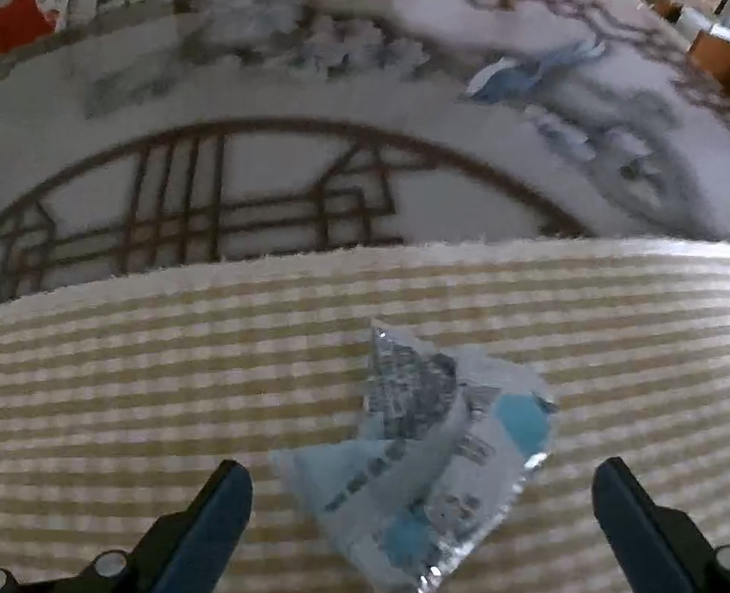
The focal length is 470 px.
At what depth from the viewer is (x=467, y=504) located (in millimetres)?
106

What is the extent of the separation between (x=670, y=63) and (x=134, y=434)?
48.7cm

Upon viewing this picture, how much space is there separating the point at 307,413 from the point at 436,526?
0.200ft

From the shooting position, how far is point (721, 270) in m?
0.193

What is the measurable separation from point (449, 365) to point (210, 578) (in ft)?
0.286

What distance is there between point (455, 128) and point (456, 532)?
8.00 inches

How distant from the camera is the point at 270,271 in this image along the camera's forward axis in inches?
7.11

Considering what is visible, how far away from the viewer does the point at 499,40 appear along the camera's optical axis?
0.310 meters

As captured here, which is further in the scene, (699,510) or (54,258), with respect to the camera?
(54,258)

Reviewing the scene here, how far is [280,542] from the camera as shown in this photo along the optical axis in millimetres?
128

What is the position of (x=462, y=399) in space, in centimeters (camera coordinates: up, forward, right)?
(-2.7, 12.1, 2.6)

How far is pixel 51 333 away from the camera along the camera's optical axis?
0.163 metres

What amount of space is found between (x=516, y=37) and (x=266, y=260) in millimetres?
277

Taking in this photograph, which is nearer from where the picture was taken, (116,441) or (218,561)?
(218,561)

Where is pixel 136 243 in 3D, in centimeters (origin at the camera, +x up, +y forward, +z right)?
(2.5, 19.2, -10.2)

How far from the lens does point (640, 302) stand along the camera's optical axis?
17.8cm

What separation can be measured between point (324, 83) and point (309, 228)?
11.7 cm

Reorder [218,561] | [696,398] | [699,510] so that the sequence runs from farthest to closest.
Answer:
[696,398]
[699,510]
[218,561]

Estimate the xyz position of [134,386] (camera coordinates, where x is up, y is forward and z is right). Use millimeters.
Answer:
(-30, 153, -84)

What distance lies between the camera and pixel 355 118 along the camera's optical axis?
241 millimetres

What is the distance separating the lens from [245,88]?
0.259 m

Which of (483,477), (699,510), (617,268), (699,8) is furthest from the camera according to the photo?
(699,8)

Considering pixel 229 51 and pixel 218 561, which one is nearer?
pixel 218 561
